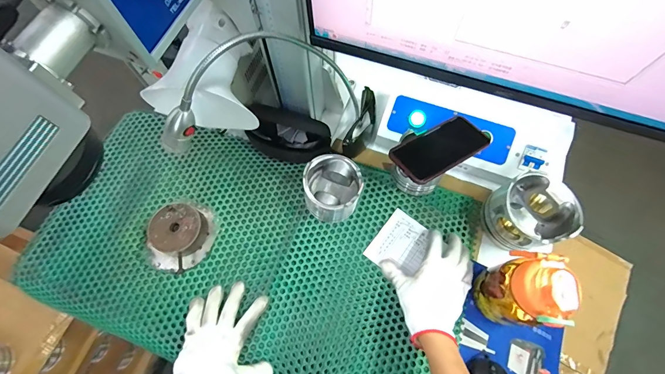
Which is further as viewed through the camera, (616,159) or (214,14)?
(616,159)

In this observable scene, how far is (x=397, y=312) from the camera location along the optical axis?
509mm

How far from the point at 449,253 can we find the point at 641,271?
1.494 metres

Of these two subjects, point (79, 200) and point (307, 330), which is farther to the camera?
point (79, 200)

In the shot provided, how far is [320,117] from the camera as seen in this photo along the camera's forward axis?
659 mm

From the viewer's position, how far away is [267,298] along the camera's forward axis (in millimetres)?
511

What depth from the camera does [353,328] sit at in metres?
0.505

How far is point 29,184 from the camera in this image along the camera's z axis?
251 mm

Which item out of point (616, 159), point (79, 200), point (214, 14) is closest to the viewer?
point (214, 14)

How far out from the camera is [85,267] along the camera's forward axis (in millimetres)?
536

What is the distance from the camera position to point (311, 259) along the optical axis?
54.3 cm

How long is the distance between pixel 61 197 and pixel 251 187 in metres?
0.312

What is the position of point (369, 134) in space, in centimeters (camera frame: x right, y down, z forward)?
(6.9, -9.9, 62.6)

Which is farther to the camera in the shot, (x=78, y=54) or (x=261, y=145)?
(x=261, y=145)

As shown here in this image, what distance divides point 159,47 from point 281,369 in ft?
1.476

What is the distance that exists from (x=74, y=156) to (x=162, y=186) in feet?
1.047

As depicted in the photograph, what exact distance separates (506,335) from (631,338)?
1.305 meters

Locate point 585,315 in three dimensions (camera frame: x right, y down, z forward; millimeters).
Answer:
(940, 476, 1228)

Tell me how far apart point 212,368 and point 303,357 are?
0.128 meters

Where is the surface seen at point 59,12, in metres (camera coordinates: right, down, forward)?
(-0.234, -0.150, 0.284)

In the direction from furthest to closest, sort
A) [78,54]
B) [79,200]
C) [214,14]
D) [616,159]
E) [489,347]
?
[616,159] → [79,200] → [489,347] → [214,14] → [78,54]

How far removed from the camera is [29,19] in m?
0.273

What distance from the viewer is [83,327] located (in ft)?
2.770
